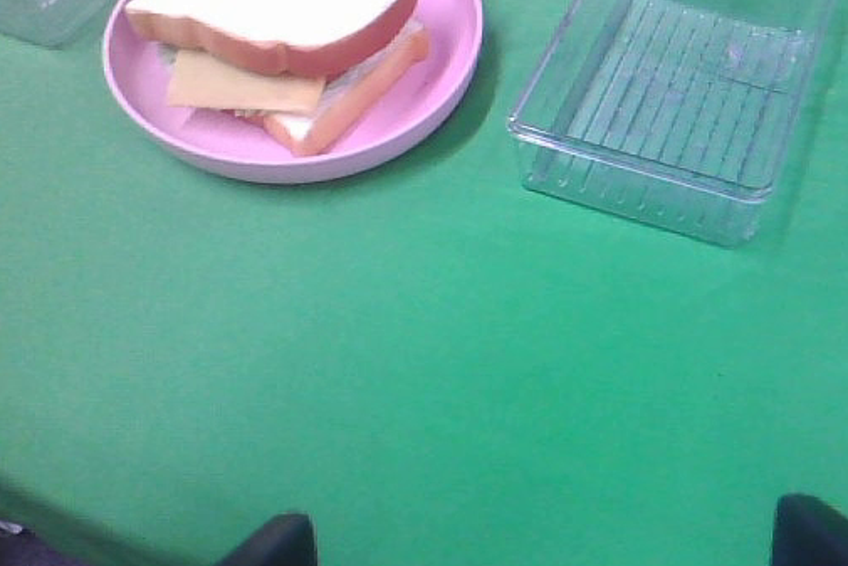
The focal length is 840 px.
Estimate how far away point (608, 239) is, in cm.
43.3
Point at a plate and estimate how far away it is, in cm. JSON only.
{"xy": [217, 141], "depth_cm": 45.2}
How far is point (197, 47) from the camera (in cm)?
44.9
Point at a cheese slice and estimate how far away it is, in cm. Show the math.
Pixel: (205, 81)
Opposite edges: (172, 76), (322, 91)
Size in pixels = √((322 - 172)² + (91 - 76)²) = 151 px
True size ≈ 8.5 cm
Distance from the camera = focal length · true size / size in pixels = 840 · 8.5 / 151 = 47.3 cm
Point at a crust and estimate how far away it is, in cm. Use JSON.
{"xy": [266, 57], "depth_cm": 42.4}
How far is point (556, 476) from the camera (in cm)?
36.7
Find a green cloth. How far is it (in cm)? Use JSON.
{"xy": [538, 410], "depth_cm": 38.3}
